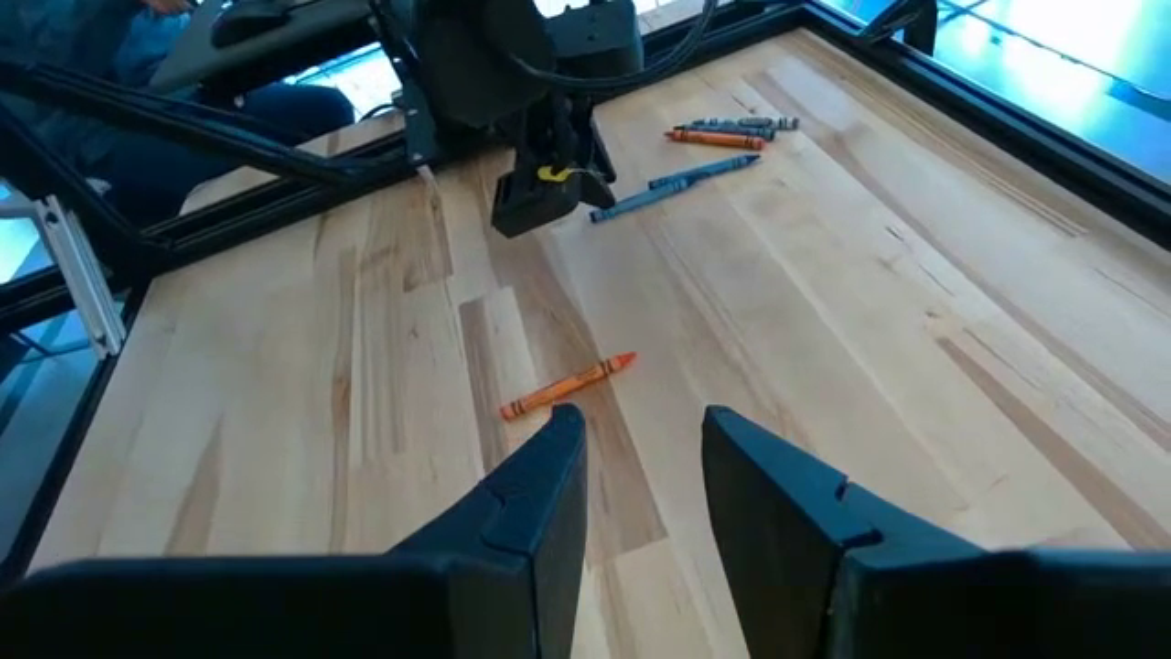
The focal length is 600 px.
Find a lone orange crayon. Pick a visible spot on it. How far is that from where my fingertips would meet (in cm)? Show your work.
Where the fingertips would meet: pixel (654, 430), depth ≈ 10.9 cm
Lone orange crayon: pixel (569, 383), depth ≈ 37.3 cm
Ahead = object depth - fingertip depth = 37.3 - 10.9 = 26.4 cm
Right of the fingertips ≈ -2.7 cm
Down from the fingertips ≈ 1.6 cm
Distance = sqrt(ahead^2 + right^2 + down^2) = sqrt(26.4^2 + (-2.7)^2 + 1.6^2) = 26.6 cm
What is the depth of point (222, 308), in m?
0.54
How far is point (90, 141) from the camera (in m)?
0.58
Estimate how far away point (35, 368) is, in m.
0.55
